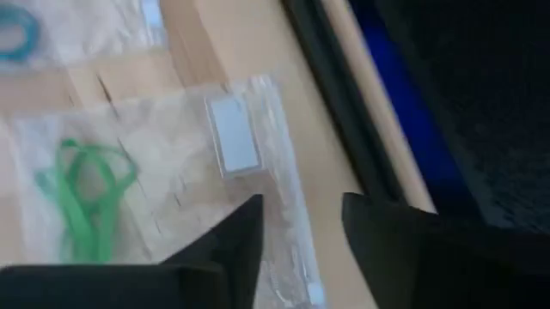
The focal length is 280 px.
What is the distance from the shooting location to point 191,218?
0.172 metres

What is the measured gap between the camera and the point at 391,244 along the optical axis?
6.6 centimetres

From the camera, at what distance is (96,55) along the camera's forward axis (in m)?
0.168

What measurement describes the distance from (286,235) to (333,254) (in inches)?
1.31

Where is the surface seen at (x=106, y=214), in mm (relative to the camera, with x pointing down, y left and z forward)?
(35, 102, 165)

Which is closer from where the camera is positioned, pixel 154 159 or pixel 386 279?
pixel 386 279

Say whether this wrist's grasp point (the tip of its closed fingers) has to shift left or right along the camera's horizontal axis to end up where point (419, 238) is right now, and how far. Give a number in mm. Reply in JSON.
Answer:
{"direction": "right", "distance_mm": 26}

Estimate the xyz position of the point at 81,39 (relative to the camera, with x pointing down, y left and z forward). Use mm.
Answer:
(-71, 118, 167)

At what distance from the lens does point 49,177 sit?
0.538 feet

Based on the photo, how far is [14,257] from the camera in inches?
6.35

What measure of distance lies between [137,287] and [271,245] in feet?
0.484

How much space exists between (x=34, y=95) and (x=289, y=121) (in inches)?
6.04

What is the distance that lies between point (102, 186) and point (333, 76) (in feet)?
0.511

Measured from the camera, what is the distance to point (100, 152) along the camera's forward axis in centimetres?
16.6

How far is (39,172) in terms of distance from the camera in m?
0.164

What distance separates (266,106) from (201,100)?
4.1 cm

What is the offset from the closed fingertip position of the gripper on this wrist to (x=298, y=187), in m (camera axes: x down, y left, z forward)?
(0.002, -0.004, 0.071)

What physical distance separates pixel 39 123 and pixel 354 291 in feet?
0.728

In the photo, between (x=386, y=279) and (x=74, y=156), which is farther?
(x=74, y=156)

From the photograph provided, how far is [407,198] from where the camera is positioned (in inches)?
6.91

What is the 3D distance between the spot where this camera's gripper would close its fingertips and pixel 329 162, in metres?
0.079

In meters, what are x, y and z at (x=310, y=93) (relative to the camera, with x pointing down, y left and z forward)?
(-0.041, -0.022, 0.183)

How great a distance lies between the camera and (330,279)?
0.181m

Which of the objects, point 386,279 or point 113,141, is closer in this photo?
point 386,279

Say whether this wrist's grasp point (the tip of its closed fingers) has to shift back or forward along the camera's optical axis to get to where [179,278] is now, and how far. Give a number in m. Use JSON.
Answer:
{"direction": "back", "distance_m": 0.069}
